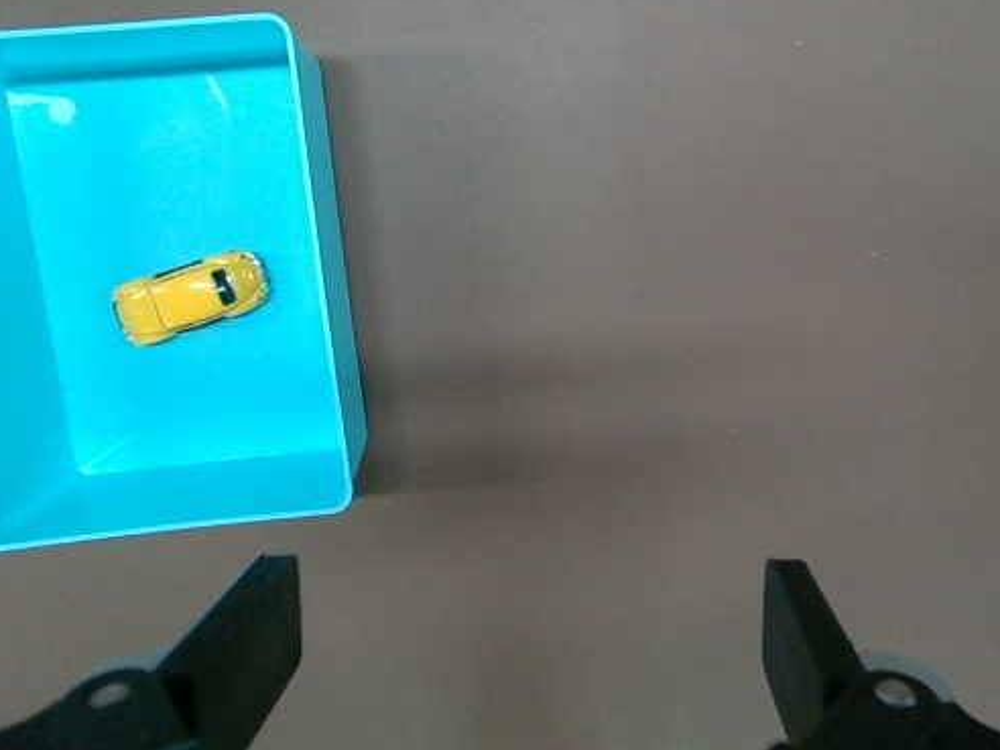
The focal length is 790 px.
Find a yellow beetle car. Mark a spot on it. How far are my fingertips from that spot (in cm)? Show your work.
Where the fingertips would meet: pixel (536, 572), depth ≈ 16.4 cm
Yellow beetle car: pixel (216, 287), depth ≈ 55.3 cm
Ahead = object depth - fingertip depth = 55.3 - 16.4 = 38.9 cm
Right of the fingertips ≈ -25.0 cm
Down from the fingertips ≈ -5.3 cm
Distance = sqrt(ahead^2 + right^2 + down^2) = sqrt(38.9^2 + (-25.0)^2 + (-5.3)^2) = 46.5 cm
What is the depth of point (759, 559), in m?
0.651
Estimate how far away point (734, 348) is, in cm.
62.5
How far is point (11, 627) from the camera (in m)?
0.611
